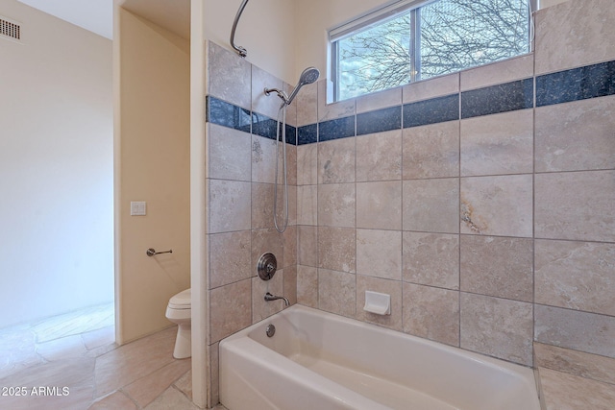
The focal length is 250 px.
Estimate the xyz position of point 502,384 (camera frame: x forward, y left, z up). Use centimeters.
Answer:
(116, -91, -84)

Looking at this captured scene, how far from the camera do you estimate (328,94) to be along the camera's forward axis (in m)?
1.78

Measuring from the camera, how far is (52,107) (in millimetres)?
2482

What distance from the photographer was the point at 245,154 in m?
1.51

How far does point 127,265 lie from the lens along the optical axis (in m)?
2.00

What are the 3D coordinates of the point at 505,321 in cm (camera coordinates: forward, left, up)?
(120, -96, -56)

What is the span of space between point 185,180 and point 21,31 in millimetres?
2005

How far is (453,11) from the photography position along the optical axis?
147 cm

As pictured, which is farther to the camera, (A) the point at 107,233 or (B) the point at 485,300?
(A) the point at 107,233

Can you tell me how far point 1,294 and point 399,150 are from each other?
11.5 feet

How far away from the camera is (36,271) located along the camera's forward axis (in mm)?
2395

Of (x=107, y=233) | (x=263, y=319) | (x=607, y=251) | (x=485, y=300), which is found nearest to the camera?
(x=607, y=251)

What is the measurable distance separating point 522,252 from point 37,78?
407 cm

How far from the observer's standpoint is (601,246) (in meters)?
1.03

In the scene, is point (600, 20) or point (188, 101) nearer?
point (600, 20)

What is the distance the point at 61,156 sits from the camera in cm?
255

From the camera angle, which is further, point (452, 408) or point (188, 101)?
point (188, 101)

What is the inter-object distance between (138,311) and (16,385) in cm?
70

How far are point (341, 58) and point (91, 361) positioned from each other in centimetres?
282

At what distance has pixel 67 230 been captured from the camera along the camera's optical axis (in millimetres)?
2584

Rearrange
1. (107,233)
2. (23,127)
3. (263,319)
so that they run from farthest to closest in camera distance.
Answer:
(107,233) > (23,127) > (263,319)

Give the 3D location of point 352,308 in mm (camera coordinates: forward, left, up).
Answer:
(1672, -299, -695)

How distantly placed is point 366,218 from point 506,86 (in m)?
0.96
